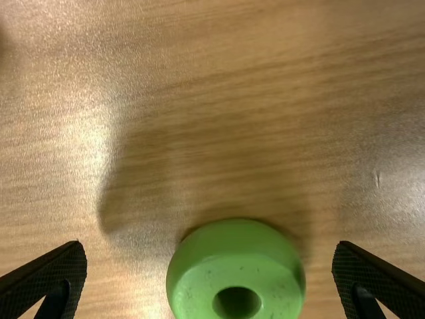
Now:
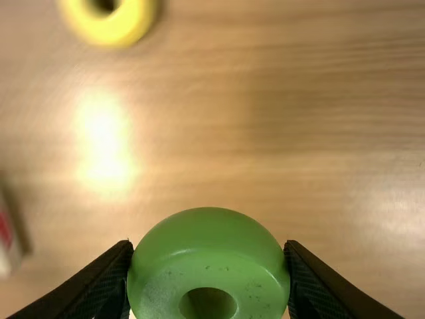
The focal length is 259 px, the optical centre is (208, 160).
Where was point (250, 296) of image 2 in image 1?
moved
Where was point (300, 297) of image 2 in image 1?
on the gripper
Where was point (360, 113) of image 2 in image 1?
[387, 174]
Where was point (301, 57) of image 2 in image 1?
[257, 95]
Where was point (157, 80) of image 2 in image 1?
[14, 172]
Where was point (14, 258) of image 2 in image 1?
out of view
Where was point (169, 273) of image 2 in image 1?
moved
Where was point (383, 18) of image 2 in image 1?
out of view
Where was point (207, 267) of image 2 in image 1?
moved
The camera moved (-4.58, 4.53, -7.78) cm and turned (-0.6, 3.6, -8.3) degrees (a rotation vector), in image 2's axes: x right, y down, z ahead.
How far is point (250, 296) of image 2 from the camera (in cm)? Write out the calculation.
In image 1: it moved, so can't triangulate
Depth by eye ≈ 7.4 cm
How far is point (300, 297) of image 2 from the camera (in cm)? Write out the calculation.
In image 1: it moves with the camera, so can't triangulate
Depth by eye ≈ 7.9 cm
